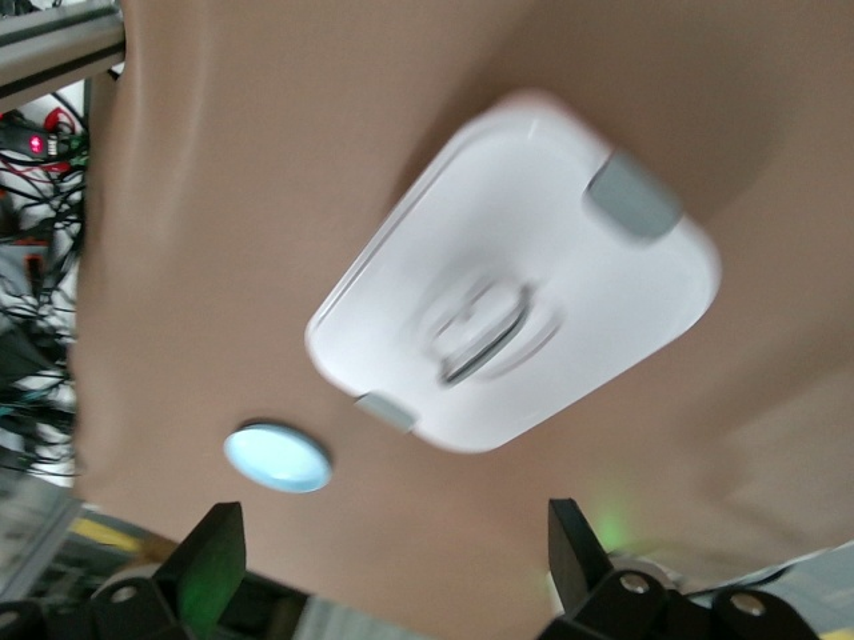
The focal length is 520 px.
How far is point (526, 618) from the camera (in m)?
1.15
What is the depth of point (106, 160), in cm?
56.8
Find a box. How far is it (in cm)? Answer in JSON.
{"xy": [514, 272], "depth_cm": 39.2}
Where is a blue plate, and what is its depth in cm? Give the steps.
Pixel: (278, 458)
Edge pixels: (232, 433), (327, 481)
Apparent span = sqrt((327 - 232)^2 + (481 - 433)^2) = 106 px
Real span ≈ 18.2 cm
Distance = focal length * real span / apparent span = 520 * 18.2 / 106 = 89.3 cm
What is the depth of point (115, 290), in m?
0.70
